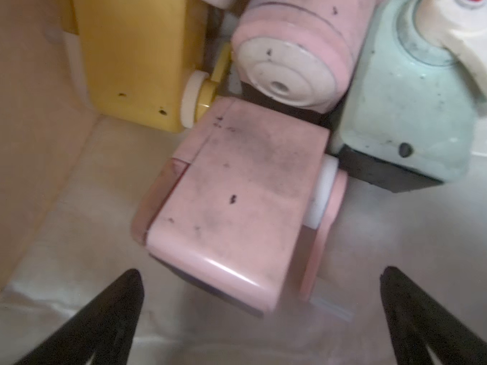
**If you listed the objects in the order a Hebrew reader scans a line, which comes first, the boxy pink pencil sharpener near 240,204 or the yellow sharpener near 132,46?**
the boxy pink pencil sharpener

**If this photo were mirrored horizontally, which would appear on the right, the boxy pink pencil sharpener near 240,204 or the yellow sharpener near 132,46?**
the yellow sharpener

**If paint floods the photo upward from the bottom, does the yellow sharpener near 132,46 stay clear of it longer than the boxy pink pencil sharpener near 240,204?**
yes

